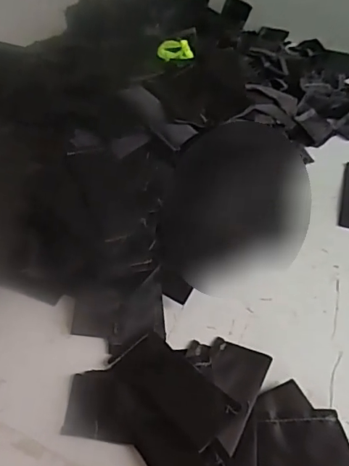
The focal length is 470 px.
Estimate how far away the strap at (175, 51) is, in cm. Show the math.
Edge pixels: (156, 54), (193, 52)
Actual size ≈ 5.4 cm
Size in the image = √((193 - 156)² + (54 - 52)²) = 37 px
Depth = focal length × actual size / size in the image = 470 × 5.4 / 37 = 68.6 cm
